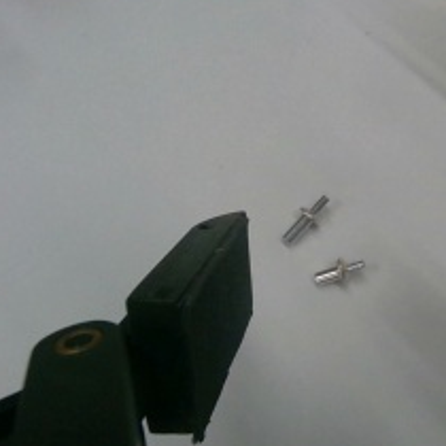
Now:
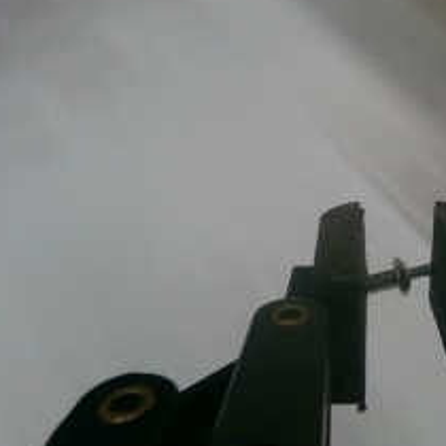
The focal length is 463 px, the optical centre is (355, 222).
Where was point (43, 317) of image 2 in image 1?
[26, 242]
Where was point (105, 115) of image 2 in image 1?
[81, 12]
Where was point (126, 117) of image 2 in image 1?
[107, 13]
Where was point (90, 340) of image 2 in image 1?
[85, 265]
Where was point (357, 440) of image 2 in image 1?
[422, 359]
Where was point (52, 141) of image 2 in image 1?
[19, 44]
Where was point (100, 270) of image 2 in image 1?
[91, 185]
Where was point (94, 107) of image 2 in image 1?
[67, 3]
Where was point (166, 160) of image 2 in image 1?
[160, 57]
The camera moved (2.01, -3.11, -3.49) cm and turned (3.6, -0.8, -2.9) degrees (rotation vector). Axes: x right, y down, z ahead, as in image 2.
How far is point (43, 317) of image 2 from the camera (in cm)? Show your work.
In image 1: (26, 242)
Lens distortion: too large to triangulate
Estimated depth ≈ 20.8 cm
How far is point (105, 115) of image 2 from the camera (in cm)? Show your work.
In image 1: (81, 12)
Lens distortion: small
Without the rotation = (81, 12) rotated by (-3.6, 0.8, 2.9) degrees = (107, 35)
Parallax in y = 35 − 115 = -80 px
Pixels from centre = 35 − 222 = -187 px
Depth = (focal length × move down − pixels from centre × move ahead) ÷ parallax = (463 × (-3.11) − (-187) × (-3.49)) ÷ (-80) = (-1439.93 − 652.63) ÷ (-80) = -2092.56 ÷ (-80) = 26.2 cm
